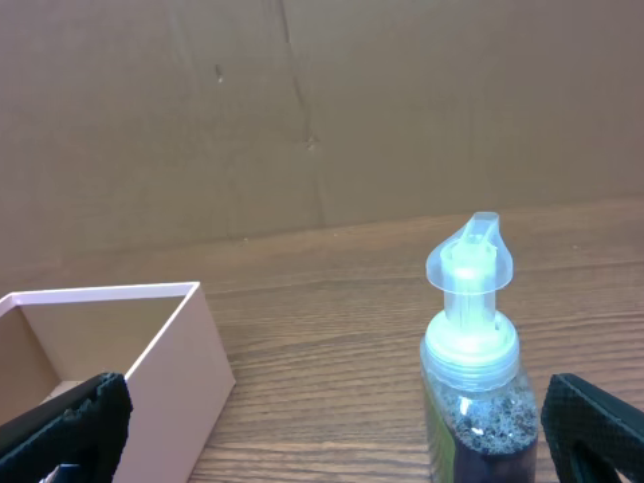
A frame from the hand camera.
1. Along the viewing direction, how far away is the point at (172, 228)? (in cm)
67.7 cm
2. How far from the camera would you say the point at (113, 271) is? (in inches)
25.1 in
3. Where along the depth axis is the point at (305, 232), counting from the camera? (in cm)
64.1 cm
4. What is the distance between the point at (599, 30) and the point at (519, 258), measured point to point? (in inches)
10.9 in
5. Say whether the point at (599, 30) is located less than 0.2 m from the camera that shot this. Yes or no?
no
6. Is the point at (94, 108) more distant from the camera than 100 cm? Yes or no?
no
